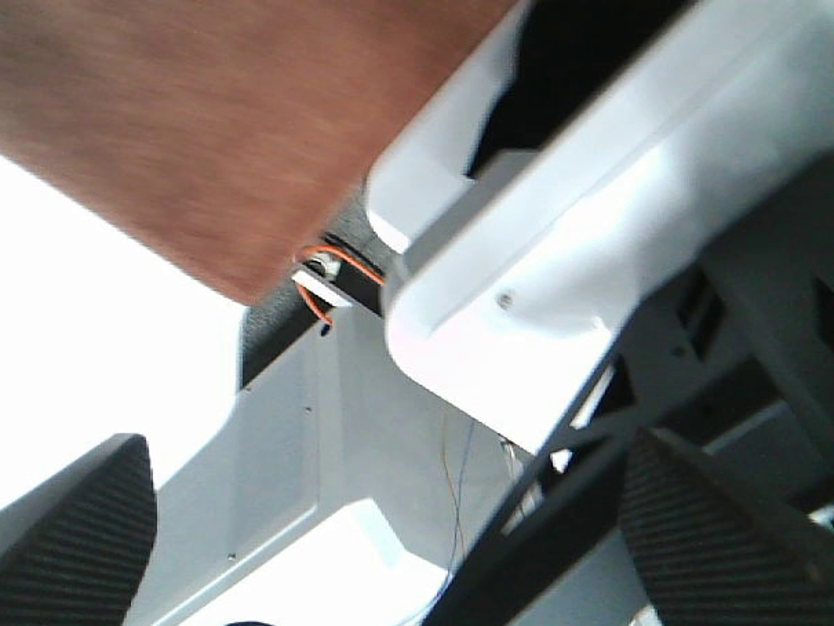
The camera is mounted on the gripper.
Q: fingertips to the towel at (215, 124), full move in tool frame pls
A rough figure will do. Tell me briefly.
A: About 42mm left, 53mm up and 71mm forward.
